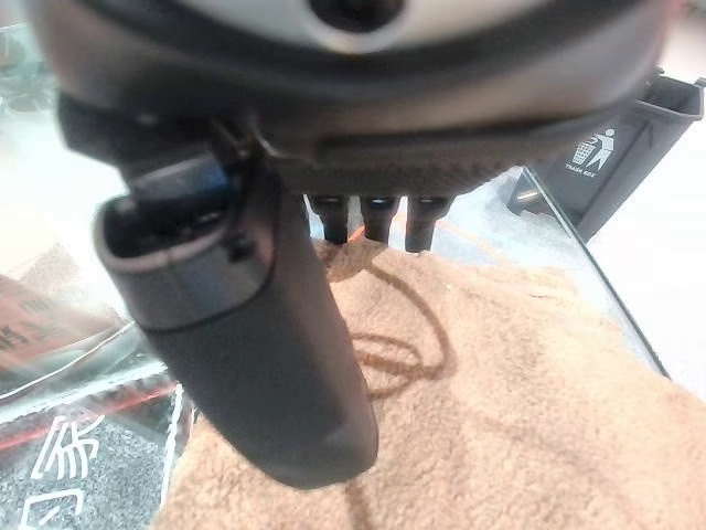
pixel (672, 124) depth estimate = 65.3 centimetres
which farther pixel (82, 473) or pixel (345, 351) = pixel (82, 473)
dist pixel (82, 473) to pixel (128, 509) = 2.9 centimetres
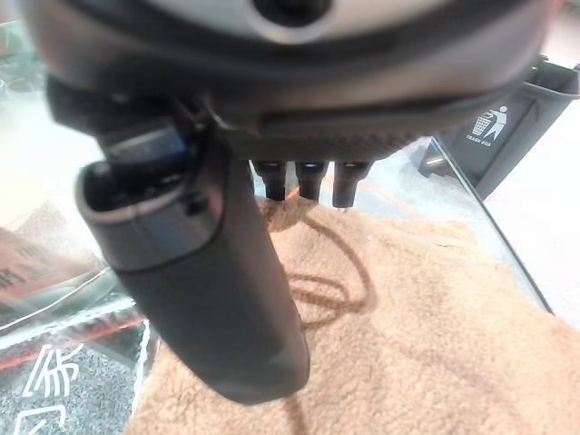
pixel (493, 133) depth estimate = 76.2 centimetres
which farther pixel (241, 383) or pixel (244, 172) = pixel (241, 383)
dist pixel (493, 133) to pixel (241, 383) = 92.4 centimetres
